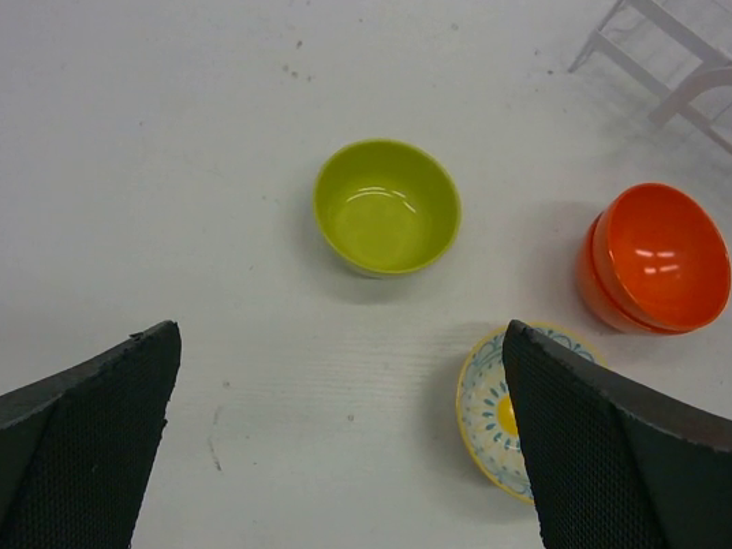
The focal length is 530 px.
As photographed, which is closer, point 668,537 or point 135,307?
point 668,537

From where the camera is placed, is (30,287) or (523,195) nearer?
(30,287)

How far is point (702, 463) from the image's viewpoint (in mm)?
62

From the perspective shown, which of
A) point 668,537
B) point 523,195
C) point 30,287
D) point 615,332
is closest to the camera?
point 668,537

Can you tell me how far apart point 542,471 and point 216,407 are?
0.298 metres

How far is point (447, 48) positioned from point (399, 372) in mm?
331

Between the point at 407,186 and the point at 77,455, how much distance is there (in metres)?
0.367

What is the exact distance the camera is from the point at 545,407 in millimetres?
115

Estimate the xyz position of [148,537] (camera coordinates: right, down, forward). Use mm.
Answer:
(-140, 169, 339)

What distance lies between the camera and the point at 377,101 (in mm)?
492

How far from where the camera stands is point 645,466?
0.247ft

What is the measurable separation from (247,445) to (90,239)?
0.646 feet

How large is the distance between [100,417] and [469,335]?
1.132 ft

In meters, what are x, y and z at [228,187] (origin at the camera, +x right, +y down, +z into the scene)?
(-0.113, -0.071, 0.437)

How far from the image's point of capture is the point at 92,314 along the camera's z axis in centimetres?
38.4

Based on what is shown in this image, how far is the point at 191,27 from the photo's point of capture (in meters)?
0.490

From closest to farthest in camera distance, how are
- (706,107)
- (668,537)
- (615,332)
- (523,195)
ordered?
(668,537)
(615,332)
(523,195)
(706,107)

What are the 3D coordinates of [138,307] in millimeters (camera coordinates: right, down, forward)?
(-167, 25, 390)

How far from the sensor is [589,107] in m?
0.532

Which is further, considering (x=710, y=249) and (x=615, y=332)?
(x=615, y=332)

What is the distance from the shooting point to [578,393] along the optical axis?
0.098 meters

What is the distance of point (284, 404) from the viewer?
1.253 ft

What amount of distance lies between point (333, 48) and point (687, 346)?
41.7cm
